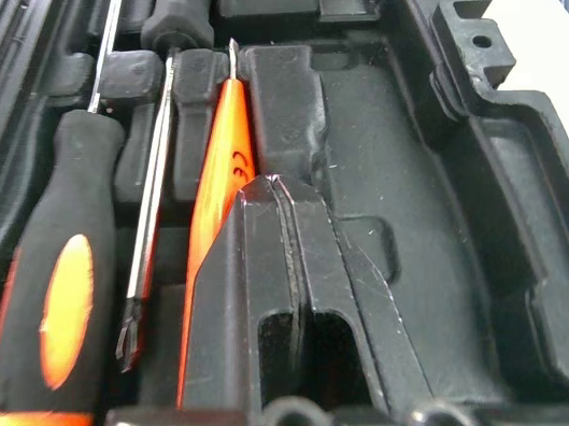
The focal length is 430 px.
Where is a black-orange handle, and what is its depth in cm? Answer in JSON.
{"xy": [47, 350], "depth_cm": 8.4}
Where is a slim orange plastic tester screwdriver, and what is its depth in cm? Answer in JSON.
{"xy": [229, 161], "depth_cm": 10.5}
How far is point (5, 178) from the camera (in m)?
0.107
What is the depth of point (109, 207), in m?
0.104
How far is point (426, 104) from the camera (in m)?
0.121
